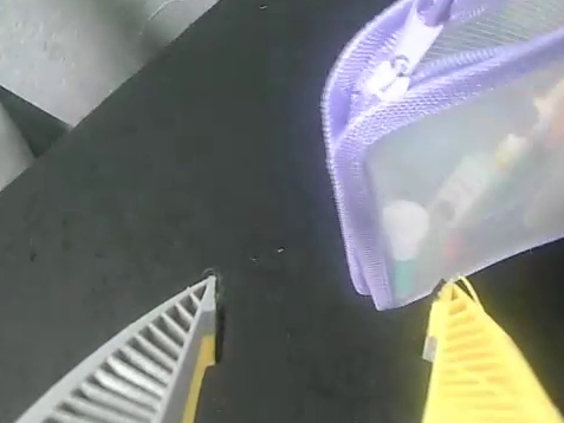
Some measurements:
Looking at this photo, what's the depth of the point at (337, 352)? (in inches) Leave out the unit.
13.7

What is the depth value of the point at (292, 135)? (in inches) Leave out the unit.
16.5

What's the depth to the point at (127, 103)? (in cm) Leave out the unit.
51.4

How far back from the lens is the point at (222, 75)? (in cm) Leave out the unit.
47.3

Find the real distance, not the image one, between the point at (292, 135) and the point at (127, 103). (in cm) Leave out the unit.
18.9

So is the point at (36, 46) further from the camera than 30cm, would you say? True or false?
True

